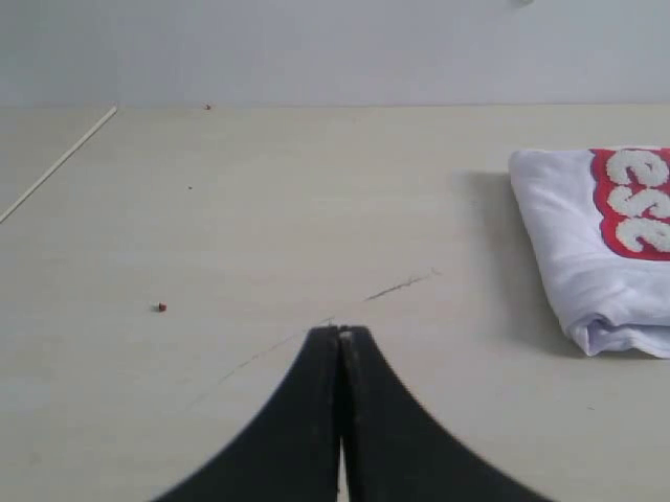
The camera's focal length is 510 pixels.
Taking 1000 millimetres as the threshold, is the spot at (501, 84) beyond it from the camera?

No.

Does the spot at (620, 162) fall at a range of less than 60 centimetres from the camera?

Yes.

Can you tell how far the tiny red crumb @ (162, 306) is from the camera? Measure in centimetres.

The camera is 37 centimetres from the tiny red crumb @ (162, 306).

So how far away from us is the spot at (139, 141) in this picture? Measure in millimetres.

604 millimetres from the camera.

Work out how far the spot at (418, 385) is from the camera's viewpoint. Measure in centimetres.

31 centimetres or so.

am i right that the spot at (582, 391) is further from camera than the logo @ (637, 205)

No.

